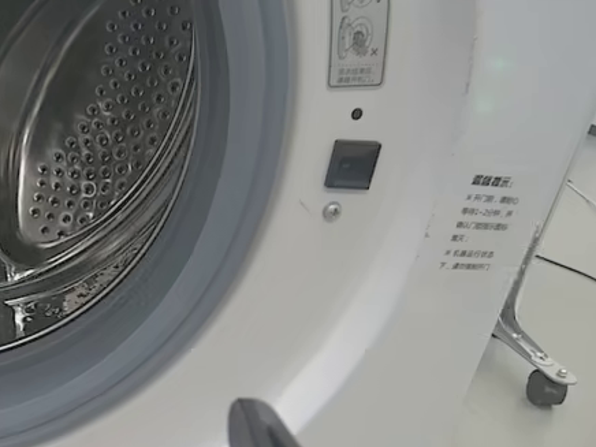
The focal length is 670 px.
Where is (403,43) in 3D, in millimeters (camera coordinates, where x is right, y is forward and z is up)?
(39, 305, 70)

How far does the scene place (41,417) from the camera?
1.023 feet

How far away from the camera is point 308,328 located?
0.341 meters

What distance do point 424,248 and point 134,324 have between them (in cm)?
13.6

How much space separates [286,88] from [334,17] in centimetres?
3.1

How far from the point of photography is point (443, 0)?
0.296 metres

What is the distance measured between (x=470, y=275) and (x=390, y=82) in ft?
0.335

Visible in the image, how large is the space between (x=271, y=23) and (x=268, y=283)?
0.114 meters

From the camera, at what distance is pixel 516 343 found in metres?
1.177

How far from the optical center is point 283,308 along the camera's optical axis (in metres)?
0.334

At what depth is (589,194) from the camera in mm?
2433

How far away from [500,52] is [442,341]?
137 mm

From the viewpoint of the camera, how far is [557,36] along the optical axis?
1.028 feet

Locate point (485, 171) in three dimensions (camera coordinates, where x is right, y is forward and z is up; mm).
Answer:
(77, 328, 20)

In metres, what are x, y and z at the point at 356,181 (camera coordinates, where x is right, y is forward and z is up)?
(0.024, 0.322, 0.017)

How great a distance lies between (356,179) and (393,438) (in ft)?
0.501

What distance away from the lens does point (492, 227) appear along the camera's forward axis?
13.52 inches

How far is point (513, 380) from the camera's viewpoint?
1.188 m
